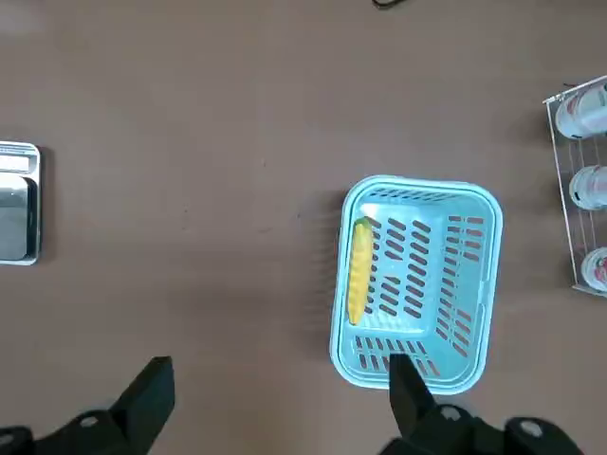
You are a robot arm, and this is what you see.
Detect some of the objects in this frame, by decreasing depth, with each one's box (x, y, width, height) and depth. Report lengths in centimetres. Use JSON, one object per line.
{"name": "light blue plastic basket", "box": [330, 175, 173, 219], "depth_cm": 61.1}
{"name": "silver metal tray", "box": [0, 141, 41, 124], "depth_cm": 60.4}
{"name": "white wire rack", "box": [544, 76, 63, 222], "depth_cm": 60.1}
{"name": "white cup", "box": [556, 82, 51, 57], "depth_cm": 50.6}

